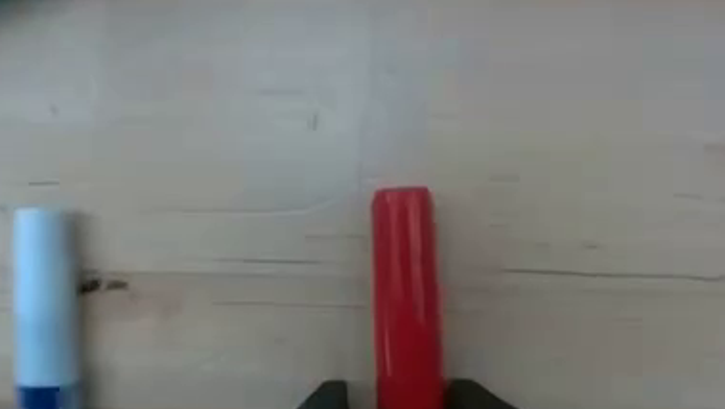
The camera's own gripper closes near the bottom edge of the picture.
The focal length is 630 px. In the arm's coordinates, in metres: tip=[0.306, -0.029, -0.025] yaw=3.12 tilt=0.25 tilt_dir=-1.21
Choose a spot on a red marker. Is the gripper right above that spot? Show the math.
Red marker: at (403, 348)
Going straight down, the gripper lands at: (398, 401)
Gap right in the picture ≈ 0.001 m
Gap up in the picture ≈ 0.013 m
Picture right, in the arm's axes = (cos(yaw), sin(yaw)) = (cos(3.12), sin(3.12)) = (-1.000, 0.022)
Picture up, in the arm's axes = (-sin(yaw), cos(yaw)) = (-0.022, -1.000)
Move = gap right × picture right + gap up × picture up = 0.001 × (-1.000, 0.022) + 0.013 × (-0.022, -1.000) = (-0.001, -0.013) m
New position = tip + move = (0.306, -0.029) + (-0.001, -0.013) = (0.305, -0.042) m
Distance to move = √((-0.001)² + (-0.013)²) = 0.013 m
Lined up (within 0.02 m)? 0.013 < 0.02, so yes
